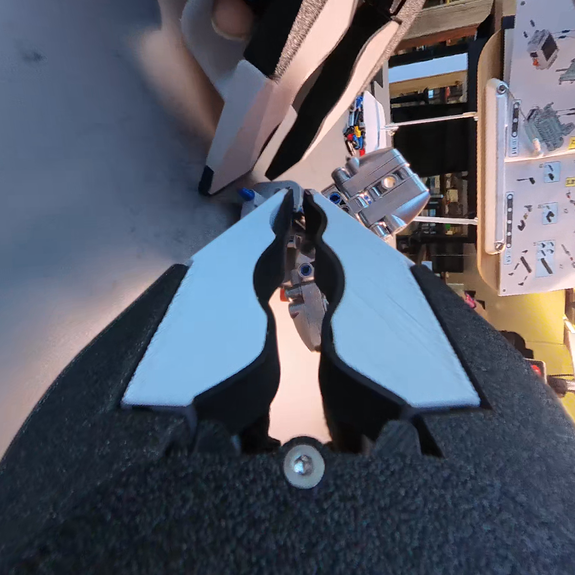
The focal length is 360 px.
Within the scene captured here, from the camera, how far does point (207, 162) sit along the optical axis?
15.1cm

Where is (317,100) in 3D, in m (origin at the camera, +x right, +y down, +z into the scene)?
(0.016, -0.097, 0.172)

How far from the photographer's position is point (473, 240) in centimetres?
201.2

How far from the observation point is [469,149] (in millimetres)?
1967

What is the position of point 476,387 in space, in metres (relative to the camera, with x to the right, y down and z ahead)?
(0.035, 0.017, 0.069)

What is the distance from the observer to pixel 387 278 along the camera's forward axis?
0.092 meters

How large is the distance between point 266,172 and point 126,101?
92mm

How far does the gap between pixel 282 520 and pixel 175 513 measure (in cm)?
1.4

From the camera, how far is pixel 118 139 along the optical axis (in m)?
0.124

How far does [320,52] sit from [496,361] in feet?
0.380

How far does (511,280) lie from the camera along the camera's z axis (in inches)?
18.82

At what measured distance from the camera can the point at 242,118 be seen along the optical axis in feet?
0.424

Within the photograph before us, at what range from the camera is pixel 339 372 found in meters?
0.073

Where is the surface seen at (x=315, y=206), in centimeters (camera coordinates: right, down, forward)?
(1.0, -2.9, 12.0)

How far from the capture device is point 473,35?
2.071m

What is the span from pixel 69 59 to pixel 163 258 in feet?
0.245
